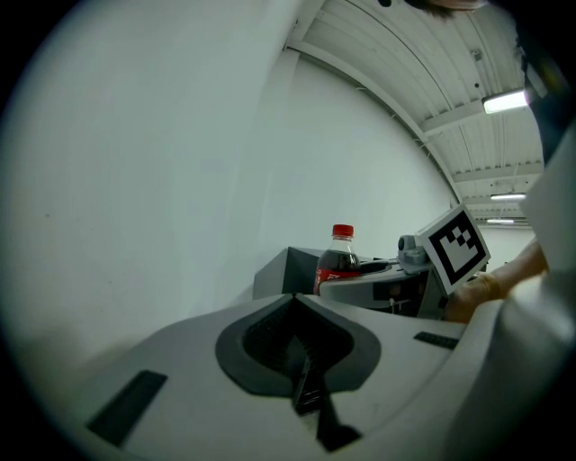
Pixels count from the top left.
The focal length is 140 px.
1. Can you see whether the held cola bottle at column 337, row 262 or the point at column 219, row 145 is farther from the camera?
The point at column 219, row 145.
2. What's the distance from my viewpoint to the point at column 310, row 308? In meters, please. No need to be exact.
Approximately 0.08 m.
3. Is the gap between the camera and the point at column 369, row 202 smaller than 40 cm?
No.
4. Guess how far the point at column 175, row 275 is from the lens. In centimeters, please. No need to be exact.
Approximately 49 cm.
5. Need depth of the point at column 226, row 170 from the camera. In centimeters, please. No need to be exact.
Approximately 56 cm.
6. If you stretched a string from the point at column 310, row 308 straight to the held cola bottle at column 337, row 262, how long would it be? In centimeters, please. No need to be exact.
Approximately 10 cm.
